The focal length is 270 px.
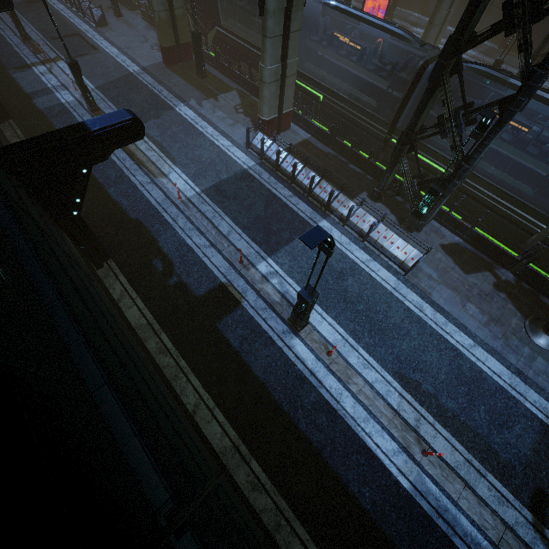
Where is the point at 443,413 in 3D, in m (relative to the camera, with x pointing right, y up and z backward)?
(5.56, -4.57, -9.05)

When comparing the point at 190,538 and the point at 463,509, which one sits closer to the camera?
the point at 190,538

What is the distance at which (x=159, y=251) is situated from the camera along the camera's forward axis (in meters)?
11.5

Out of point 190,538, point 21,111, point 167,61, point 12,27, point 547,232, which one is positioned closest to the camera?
point 190,538

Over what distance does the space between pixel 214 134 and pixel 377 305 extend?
1312cm

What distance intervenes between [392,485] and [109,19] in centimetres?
3597

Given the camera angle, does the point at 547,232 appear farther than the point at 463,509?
Yes

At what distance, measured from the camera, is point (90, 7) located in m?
21.1

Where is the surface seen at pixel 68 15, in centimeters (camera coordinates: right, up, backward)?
(-1720, 2157, -2289)

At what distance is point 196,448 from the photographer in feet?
17.5

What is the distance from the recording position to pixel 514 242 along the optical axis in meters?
12.9

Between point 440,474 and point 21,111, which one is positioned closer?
point 440,474

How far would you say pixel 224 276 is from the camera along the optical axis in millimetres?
11117

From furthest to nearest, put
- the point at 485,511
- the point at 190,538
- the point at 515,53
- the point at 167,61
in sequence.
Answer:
the point at 515,53 > the point at 167,61 > the point at 485,511 > the point at 190,538

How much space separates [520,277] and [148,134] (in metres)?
20.0

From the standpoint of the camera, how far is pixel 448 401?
9.27m

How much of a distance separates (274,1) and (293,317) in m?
12.5

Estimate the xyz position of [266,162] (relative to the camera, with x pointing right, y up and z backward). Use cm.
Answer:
(-44, 609, -1494)

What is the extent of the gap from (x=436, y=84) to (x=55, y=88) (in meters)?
21.4

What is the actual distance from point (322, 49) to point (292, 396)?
17.4m

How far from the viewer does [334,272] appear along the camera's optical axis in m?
11.6

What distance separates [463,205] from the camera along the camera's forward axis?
44.9ft

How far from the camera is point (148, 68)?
19.4 meters
